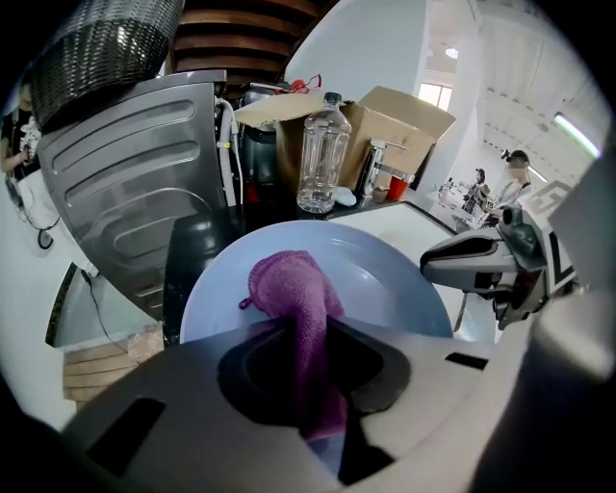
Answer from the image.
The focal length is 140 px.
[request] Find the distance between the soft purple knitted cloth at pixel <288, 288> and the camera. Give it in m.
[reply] 0.099
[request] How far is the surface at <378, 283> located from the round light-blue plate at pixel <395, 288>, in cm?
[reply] 2.3
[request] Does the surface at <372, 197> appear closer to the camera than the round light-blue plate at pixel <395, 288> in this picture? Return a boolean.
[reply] false
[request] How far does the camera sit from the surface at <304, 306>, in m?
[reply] 0.087
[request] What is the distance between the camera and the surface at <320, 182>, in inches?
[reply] 10.1
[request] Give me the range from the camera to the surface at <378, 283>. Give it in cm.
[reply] 18.2
